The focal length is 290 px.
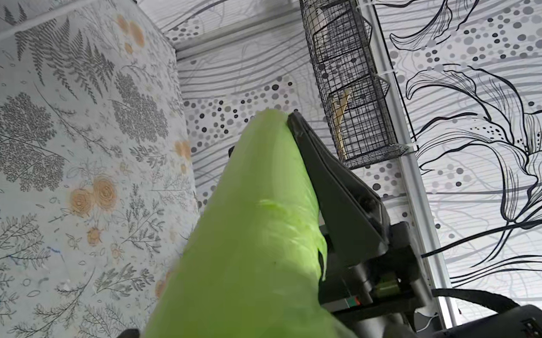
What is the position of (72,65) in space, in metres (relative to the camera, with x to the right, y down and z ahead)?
(-0.236, -0.114, 0.338)

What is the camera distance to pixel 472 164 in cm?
59.9

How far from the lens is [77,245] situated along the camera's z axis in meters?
0.291

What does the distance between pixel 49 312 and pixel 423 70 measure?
721 millimetres

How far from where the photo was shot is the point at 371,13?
63.7 centimetres

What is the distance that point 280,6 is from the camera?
67.3 centimetres

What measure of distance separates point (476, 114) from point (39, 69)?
72.7 centimetres

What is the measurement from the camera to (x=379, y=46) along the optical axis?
62.7 cm

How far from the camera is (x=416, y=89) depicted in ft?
2.075

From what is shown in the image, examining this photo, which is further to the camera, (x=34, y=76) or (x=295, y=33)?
(x=295, y=33)

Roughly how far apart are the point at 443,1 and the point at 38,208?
79.5cm

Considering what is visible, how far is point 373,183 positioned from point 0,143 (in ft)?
1.928

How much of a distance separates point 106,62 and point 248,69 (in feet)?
1.177

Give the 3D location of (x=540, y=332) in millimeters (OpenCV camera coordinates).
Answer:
(139, 79, 154)

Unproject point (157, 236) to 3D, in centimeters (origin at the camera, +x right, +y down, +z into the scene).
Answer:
(-17.4, 9.8, 43.7)

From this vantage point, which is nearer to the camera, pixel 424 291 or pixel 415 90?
pixel 424 291

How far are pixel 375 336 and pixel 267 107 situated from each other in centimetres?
58.8

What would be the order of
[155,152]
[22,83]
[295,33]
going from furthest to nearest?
[295,33]
[155,152]
[22,83]

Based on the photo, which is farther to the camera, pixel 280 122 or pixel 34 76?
pixel 34 76

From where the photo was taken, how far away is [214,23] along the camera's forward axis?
26.51 inches

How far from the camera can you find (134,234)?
386mm

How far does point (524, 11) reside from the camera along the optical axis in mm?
619

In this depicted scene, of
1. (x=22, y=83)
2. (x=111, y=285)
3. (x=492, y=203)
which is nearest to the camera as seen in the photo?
(x=22, y=83)
